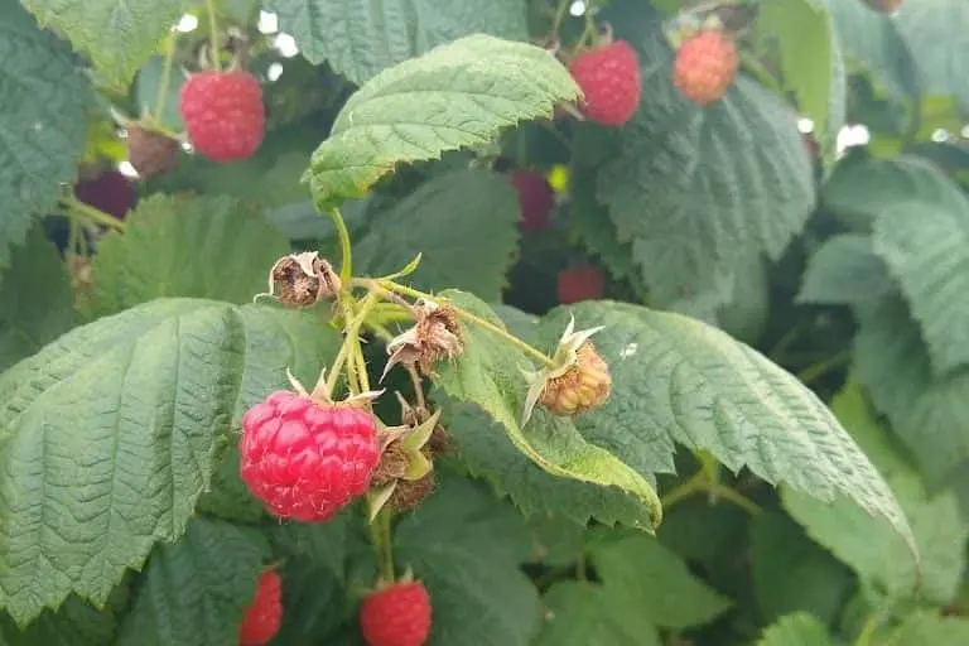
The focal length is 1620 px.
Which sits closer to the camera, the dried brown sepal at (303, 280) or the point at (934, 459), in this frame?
The dried brown sepal at (303, 280).

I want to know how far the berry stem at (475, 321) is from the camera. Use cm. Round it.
Approx. 25 centimeters.

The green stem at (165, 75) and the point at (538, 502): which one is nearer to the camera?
The point at (538, 502).

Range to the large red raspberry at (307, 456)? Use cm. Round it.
Approx. 23 centimeters.

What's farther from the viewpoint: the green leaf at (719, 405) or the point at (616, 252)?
The point at (616, 252).

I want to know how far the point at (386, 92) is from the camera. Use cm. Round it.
Approx. 25 centimeters.

